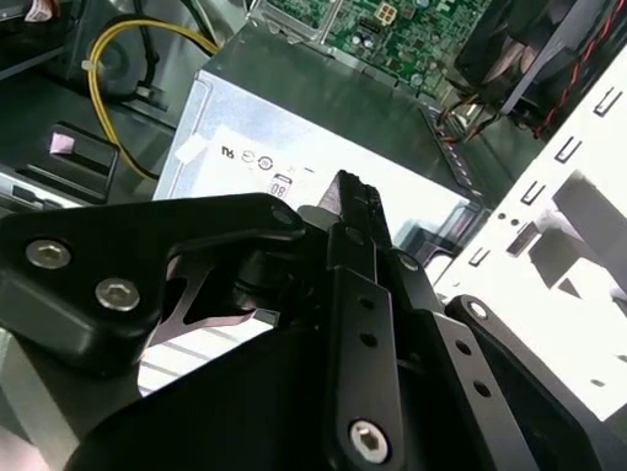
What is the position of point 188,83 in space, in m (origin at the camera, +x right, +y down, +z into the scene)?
(-0.090, -0.110, 0.351)

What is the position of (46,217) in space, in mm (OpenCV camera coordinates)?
(-45, -3, 82)

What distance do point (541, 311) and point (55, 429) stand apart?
47.0 centimetres

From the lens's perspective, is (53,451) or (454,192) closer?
(53,451)

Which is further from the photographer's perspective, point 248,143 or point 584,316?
point 584,316

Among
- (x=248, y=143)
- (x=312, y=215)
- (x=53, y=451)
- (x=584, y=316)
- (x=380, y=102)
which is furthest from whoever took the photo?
(x=584, y=316)

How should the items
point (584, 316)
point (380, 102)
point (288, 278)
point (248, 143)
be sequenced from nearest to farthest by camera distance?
point (288, 278) < point (248, 143) < point (380, 102) < point (584, 316)

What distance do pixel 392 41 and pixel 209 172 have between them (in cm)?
17.4

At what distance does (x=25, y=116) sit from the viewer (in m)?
0.29

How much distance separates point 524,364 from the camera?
0.10 metres

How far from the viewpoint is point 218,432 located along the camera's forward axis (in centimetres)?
6.5

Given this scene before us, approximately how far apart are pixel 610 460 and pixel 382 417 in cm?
4.5

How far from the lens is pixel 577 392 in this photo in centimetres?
51.9

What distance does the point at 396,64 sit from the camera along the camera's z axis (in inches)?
12.95

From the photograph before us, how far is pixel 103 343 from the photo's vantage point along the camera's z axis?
0.07m

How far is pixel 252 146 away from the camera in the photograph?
0.703 feet

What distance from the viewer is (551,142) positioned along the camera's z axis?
0.19 metres

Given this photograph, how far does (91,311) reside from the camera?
0.227 feet

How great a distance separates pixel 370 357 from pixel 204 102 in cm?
15.8

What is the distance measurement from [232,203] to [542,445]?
80 millimetres

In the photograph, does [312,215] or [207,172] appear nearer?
[312,215]

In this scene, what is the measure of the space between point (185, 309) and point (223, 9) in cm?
28.1

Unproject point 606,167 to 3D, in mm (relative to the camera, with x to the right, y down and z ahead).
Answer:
(228, -53, 374)
